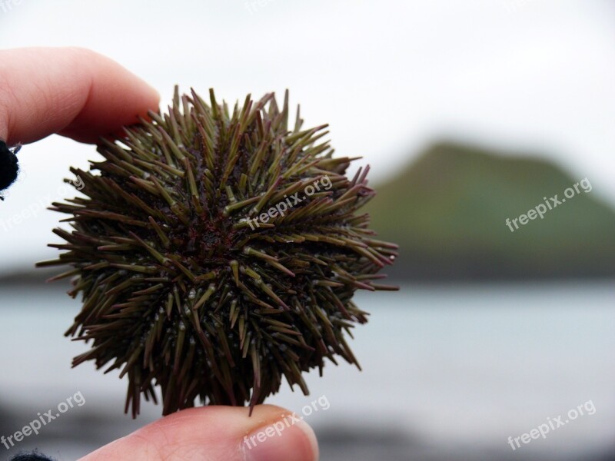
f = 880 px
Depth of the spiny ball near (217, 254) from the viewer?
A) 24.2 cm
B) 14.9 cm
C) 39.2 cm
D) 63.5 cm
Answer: B) 14.9 cm
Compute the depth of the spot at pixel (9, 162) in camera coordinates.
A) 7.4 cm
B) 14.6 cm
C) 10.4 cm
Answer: B) 14.6 cm
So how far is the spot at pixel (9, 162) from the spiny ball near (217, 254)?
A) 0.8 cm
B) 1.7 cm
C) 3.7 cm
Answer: C) 3.7 cm
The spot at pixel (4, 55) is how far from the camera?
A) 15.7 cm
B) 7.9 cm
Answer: A) 15.7 cm
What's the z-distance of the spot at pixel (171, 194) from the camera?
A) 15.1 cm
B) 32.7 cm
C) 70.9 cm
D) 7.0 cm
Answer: A) 15.1 cm
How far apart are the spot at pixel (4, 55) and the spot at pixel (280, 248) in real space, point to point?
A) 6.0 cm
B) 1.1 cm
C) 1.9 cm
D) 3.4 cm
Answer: A) 6.0 cm
